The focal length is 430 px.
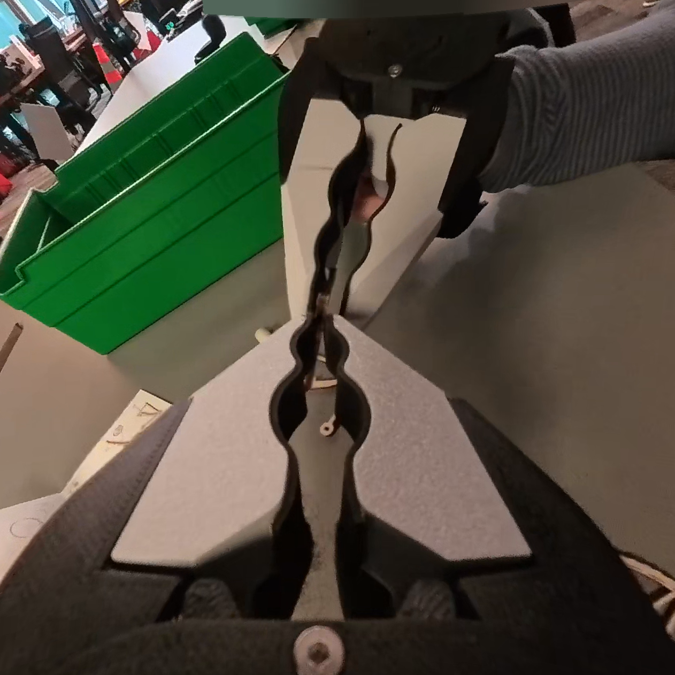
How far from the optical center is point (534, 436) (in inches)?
7.15

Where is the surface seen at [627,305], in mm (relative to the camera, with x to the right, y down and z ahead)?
(132, -14, 202)

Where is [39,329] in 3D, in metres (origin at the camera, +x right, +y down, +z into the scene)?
(-0.342, -0.007, 0.484)

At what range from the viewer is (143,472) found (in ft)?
0.248

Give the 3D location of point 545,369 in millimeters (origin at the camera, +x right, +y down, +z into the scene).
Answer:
(94, 16, 198)

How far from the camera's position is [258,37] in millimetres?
884

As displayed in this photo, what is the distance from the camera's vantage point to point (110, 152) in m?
0.457

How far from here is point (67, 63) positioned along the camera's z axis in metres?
3.825

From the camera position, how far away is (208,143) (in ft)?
0.980

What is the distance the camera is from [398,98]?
0.188 metres

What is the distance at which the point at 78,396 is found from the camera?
1.182 feet

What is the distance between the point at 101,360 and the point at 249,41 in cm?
34.5

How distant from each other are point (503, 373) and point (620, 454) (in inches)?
2.26

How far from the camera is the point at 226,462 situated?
0.078 m
